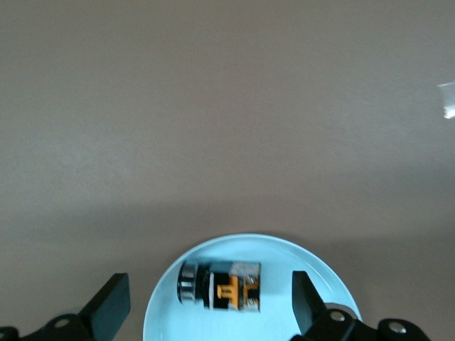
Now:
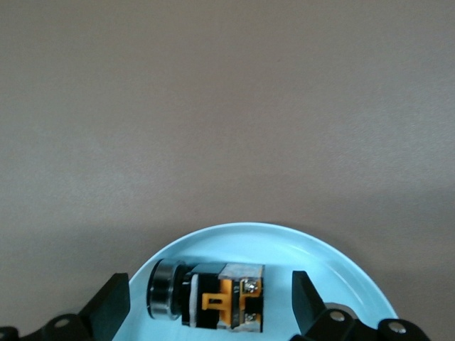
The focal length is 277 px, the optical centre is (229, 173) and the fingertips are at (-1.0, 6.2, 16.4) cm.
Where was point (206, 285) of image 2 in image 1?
[219, 279]
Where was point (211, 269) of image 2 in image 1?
[223, 268]
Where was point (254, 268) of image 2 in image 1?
[253, 266]
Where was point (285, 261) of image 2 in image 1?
[275, 259]
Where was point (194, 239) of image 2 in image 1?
[208, 246]
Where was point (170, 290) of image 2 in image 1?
[194, 283]
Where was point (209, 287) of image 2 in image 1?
[222, 281]
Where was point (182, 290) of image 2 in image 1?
[202, 284]
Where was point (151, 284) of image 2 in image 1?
[180, 279]
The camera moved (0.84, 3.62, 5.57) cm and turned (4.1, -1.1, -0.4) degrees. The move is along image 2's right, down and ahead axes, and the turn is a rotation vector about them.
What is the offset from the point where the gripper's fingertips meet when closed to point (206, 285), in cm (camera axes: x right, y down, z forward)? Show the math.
In image 1: (219, 279)
Lens distortion: small
Without the rotation = (219, 279) rotated by (-4.1, 1.1, 0.4) degrees = (223, 302)
Disparity in x = 223 − 206 = 17 px
Pixels from centre = 223 − 229 = -6 px
Depth = (focal length × move right − pixels from centre × move ahead) / disparity = (277 × 0.84 − (-6) × 5.57) / 17 = (232.68 − (-33.42)) / 17 = 266.1 / 17 = 15.7 cm
Right of the camera = (x − centre x) × depth / focal length = (206 − 229) × 15.7 / 277 = -1.3 cm
Down from the camera = (y − centre y) × depth / focal length = (285 − 173) × 15.7 / 277 = 6.3 cm
Offset = (right, down, depth) − fingertips = (-1.3, 6.3, 15.7) − (-1.0, 6.2, 16.4) = (-0.3, 0.1, -0.7) cm
Between the fingers? yes
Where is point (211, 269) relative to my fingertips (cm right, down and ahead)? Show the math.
In image 1: (223, 268)
Lens distortion: small
Without the rotation = (223, 268) rotated by (-4.1, 1.1, 0.4) degrees = (227, 291)
Disparity in y = 291 − 269 = 22 px
Pixels from centre = 291 − 173 = 118 px
Depth = (focal length × move down − pixels from centre × move ahead) / disparity = (277 × 3.62 − 118 × 5.57) / 22 = (1002.74 − 657.26) / 22 = 345.48 / 22 = 15.7 cm
Right of the camera = (x − centre x) × depth / focal length = (211 − 229) × 15.7 / 277 = -1.0 cm
Down from the camera = (y − centre y) × depth / focal length = (269 − 173) × 15.7 / 277 = 5.4 cm
Offset = (right, down, depth) − fingertips = (-1.0, 5.4, 15.7) − (-1.0, 6.2, 16.4) = (0.0, -0.8, -0.7) cm
Between the fingers? yes
